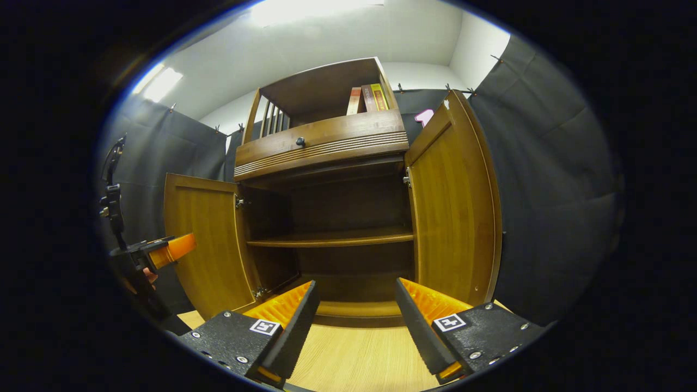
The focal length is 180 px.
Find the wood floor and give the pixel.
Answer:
[359,359]

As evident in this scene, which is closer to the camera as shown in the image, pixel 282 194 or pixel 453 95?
pixel 453 95

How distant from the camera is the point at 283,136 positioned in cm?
50.8

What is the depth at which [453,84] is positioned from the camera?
92.4 centimetres

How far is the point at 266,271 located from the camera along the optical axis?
623mm

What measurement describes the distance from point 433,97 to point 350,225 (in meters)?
1.143

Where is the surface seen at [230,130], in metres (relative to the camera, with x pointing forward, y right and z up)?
(1.280, -1.172, 0.777)

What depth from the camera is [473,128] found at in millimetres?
133

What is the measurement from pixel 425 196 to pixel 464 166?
6.43 inches

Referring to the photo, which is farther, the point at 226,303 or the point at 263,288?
the point at 263,288

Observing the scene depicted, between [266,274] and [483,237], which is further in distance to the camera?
[266,274]

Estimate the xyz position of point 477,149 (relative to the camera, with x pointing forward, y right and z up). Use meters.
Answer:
(0.135, 0.129, 0.058)

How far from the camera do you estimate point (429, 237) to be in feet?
1.037

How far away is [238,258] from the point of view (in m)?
0.493

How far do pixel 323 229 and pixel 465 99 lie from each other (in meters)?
0.855

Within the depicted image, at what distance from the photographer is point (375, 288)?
65.4 cm

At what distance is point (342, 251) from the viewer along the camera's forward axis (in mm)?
886

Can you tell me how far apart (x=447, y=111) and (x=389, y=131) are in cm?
28.4
